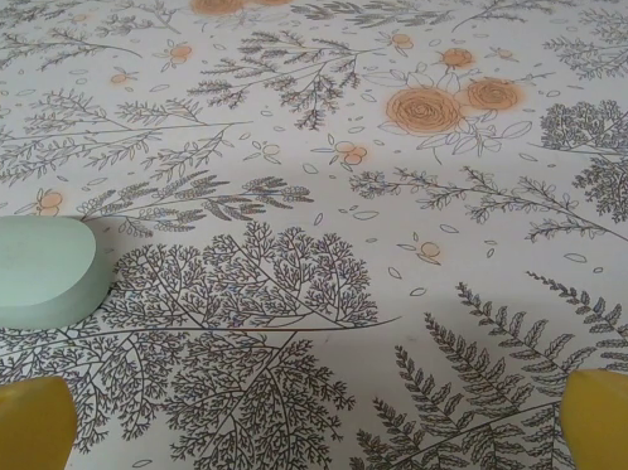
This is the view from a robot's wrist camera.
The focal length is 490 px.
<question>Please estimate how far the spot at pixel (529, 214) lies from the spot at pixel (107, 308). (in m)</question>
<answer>I get 0.181 m.</answer>
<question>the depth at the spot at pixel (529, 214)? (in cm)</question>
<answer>Somewhere near 21.6 cm.</answer>
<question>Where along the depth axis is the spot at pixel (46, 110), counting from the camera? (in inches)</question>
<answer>That's 10.8 in.</answer>
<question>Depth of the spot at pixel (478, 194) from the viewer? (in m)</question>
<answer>0.225 m, roughly.</answer>
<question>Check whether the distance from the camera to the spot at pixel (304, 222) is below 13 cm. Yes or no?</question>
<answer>No</answer>
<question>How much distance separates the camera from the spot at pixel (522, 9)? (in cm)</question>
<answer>Its depth is about 32.7 cm.</answer>
